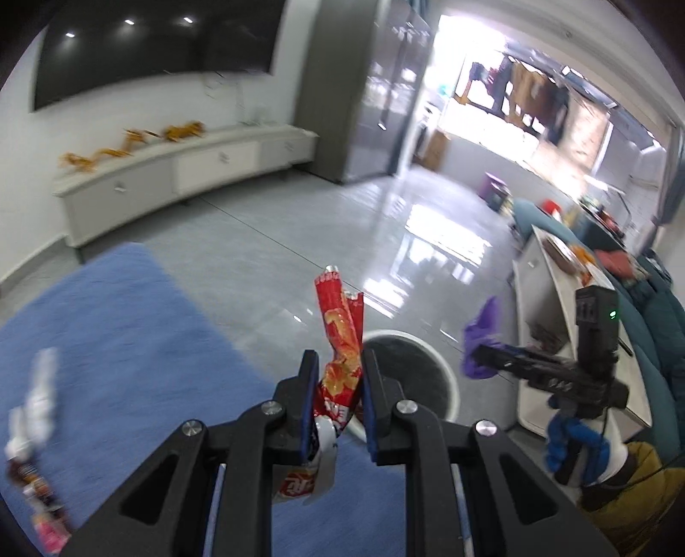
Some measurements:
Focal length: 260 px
- Is the point at (210, 238) less than 160 cm from the camera? (Y/N)
- Y
- Report the depth value at the point at (346, 319).
- Its depth is about 12.0 cm.
- In this picture, how far from the camera is the point at (349, 464)?
- The point at (349, 464) sits about 19.2 cm away.
- Roughly how far is the point at (346, 319) from the point at (449, 325) in the actual scene?
- I'd say 108.6 cm.
- In this picture, how far from the camera is the point at (503, 341)?
- Depth: 108.1 cm.
- Which is more close to camera, the point at (186, 151) or the point at (150, 368)?
- The point at (150, 368) sits closer.
- Give an estimate of the distance between the point at (210, 238) and the point at (349, 464).
- Somewhere around 122.0 cm.
